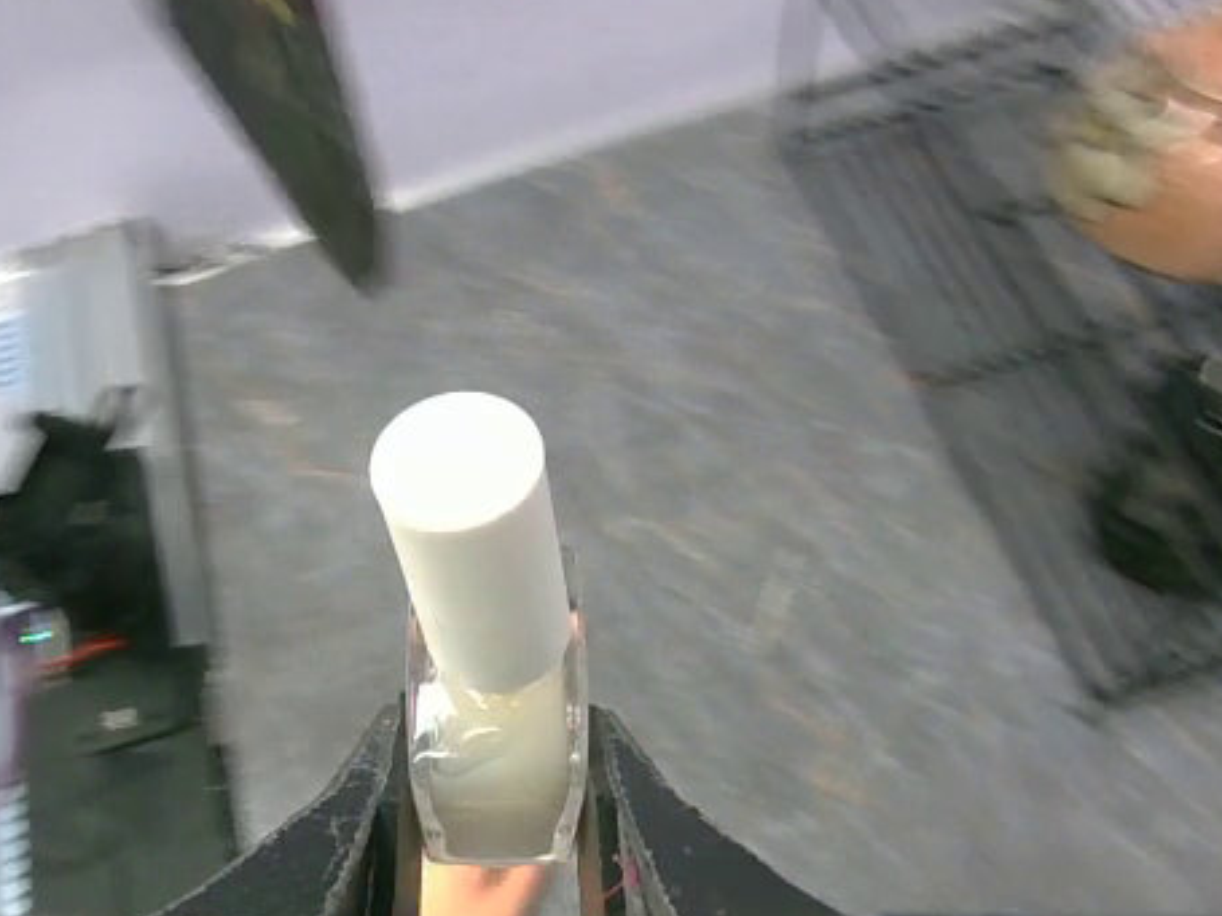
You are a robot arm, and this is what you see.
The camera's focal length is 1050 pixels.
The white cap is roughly 15 mm across.
